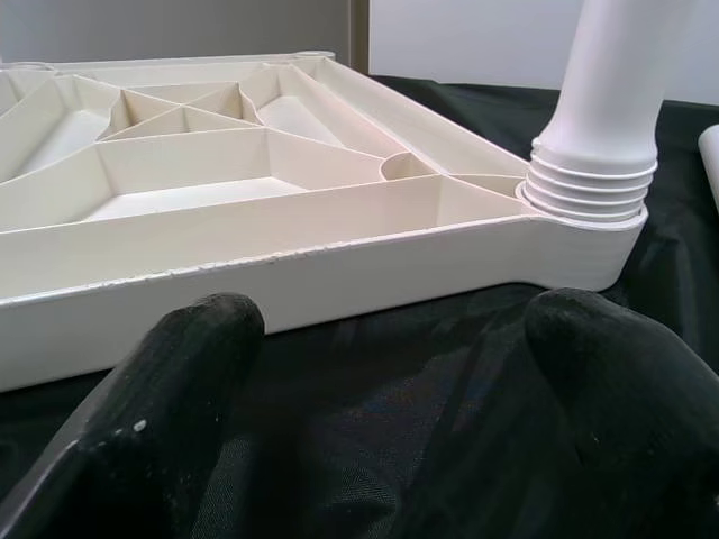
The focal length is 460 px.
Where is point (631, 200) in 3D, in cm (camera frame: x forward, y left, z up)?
(16.7, -10.2, 2.2)

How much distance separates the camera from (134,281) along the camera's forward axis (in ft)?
0.417

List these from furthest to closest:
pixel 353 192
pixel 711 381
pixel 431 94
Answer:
pixel 431 94, pixel 353 192, pixel 711 381

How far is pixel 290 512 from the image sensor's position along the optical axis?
0.112 meters

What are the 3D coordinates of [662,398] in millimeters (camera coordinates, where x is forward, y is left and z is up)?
(64, -44, -20)

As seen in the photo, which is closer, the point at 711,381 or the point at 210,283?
the point at 711,381

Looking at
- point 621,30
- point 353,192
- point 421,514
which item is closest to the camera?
point 421,514

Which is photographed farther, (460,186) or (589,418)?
(460,186)

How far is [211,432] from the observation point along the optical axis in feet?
0.231

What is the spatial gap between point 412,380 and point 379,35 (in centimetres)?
58.2

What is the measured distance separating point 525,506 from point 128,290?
0.391 ft

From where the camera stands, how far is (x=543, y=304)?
92 millimetres

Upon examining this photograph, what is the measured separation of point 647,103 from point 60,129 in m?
0.344

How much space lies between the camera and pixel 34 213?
19.5cm

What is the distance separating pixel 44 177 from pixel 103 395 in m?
0.184

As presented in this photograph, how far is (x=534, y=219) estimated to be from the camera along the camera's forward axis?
169 millimetres

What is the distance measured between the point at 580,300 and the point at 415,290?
0.295 ft

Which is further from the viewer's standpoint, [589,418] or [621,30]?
[621,30]

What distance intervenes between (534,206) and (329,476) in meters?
0.125

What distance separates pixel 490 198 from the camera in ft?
0.624

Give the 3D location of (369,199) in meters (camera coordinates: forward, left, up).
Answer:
(0.191, -0.006, 0.026)

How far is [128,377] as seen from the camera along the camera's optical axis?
0.205 ft

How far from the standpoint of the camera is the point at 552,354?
0.087 meters
